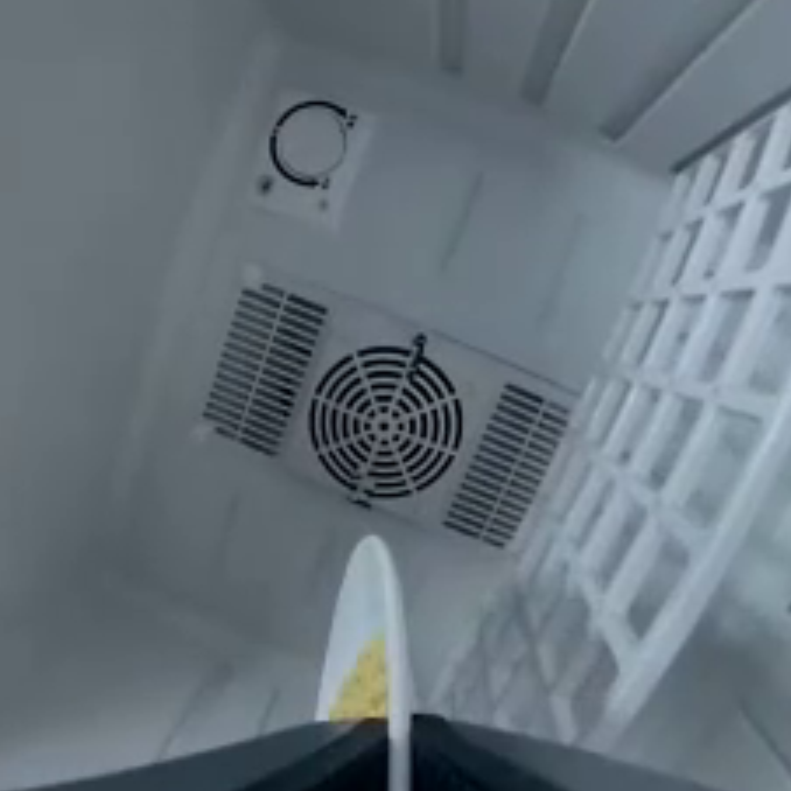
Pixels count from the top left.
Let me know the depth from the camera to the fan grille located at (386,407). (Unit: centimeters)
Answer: 27.3 cm.
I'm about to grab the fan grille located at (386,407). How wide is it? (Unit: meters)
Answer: 0.079 m.
